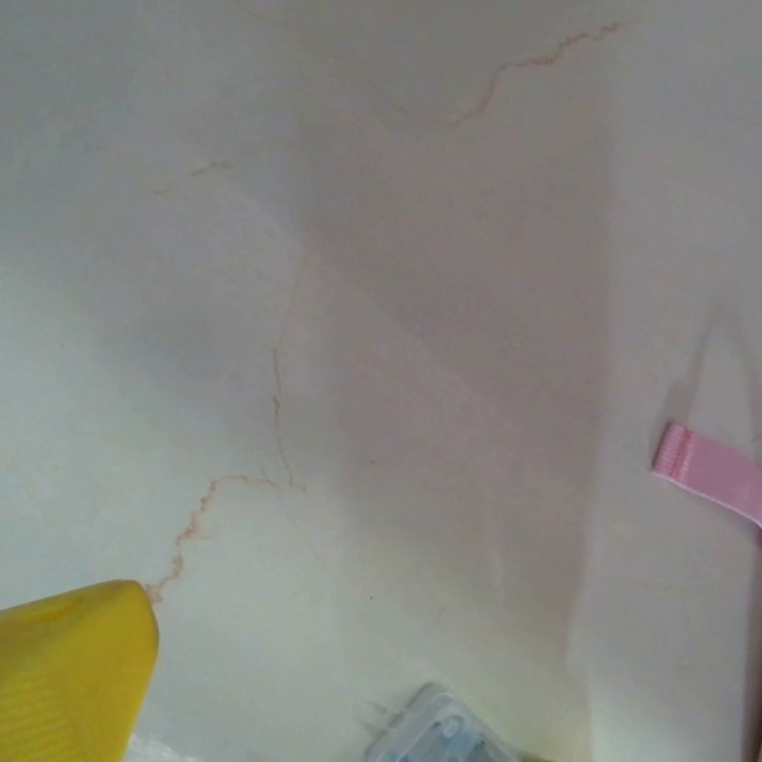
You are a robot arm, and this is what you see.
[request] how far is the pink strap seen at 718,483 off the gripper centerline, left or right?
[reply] Around 12.1 centimetres to the right.
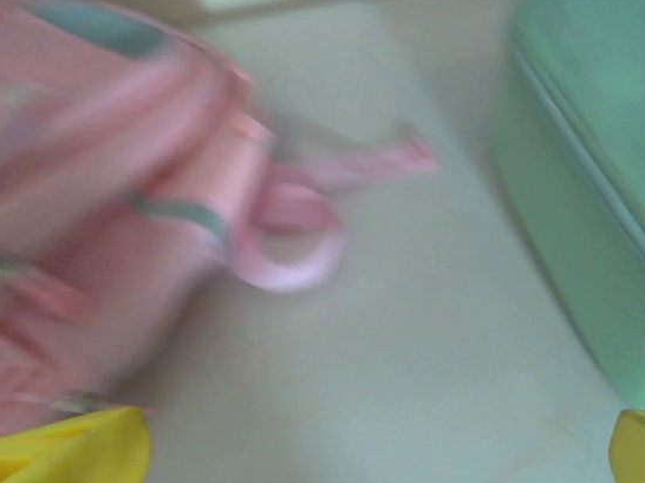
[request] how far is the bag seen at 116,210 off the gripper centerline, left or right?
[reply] Around 12.8 centimetres to the left.
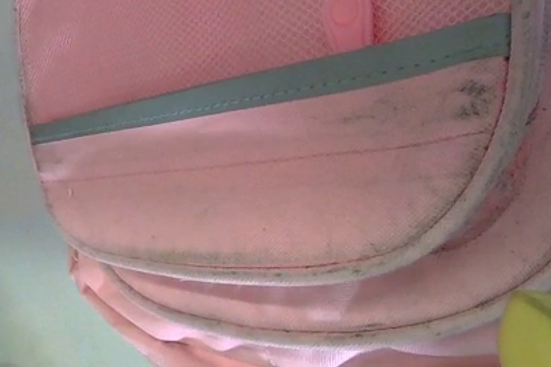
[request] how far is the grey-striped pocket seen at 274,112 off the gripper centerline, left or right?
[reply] Around 1.1 centimetres to the right.
